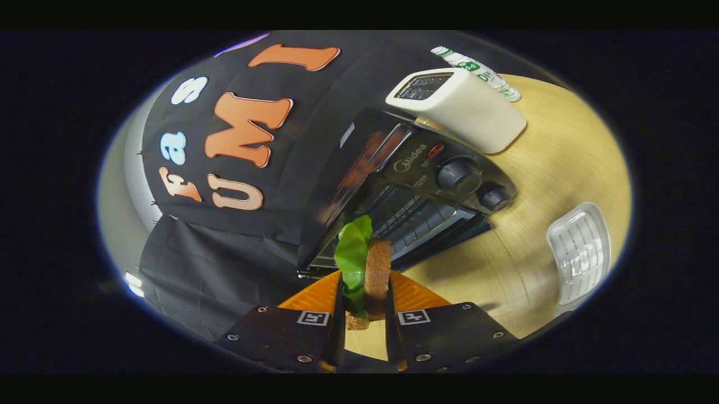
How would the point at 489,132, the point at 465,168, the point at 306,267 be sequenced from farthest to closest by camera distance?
the point at 306,267 > the point at 489,132 > the point at 465,168

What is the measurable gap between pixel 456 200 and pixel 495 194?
0.143 feet

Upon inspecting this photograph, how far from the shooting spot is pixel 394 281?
0.12 meters

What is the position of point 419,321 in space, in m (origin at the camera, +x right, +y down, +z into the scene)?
(0.025, 0.059, 0.067)

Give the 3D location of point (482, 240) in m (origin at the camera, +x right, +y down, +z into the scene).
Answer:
(0.161, 0.048, 0.210)

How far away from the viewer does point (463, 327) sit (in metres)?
0.06

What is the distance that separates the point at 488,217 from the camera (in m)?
0.21

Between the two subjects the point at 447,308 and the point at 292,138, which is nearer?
the point at 447,308

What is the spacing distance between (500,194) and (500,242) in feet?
0.28

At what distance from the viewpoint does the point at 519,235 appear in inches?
6.46

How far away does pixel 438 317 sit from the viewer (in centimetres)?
6.7

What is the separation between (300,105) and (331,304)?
0.58 metres

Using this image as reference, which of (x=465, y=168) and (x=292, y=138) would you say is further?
(x=292, y=138)

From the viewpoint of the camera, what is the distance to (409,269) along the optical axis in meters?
0.31

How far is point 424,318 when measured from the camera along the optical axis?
0.07 m

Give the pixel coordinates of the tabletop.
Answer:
[550,163]

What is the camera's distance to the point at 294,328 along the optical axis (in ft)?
0.20

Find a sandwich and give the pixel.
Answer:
(368, 264)

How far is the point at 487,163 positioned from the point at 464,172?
36 millimetres
